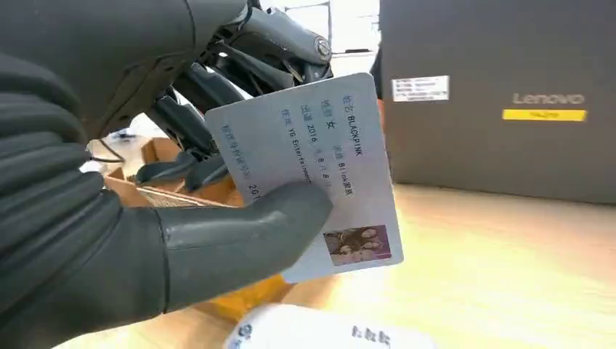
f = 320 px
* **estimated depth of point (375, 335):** 7.1 inches
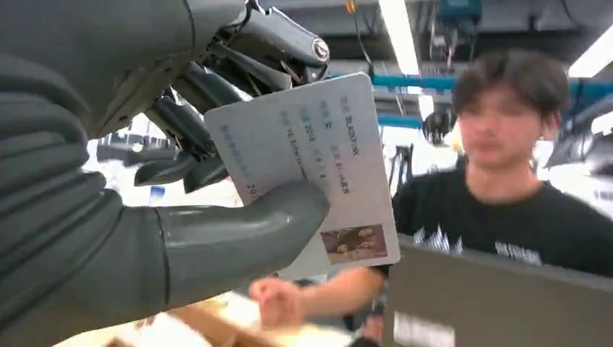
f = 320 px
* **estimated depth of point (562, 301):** 10.7 inches
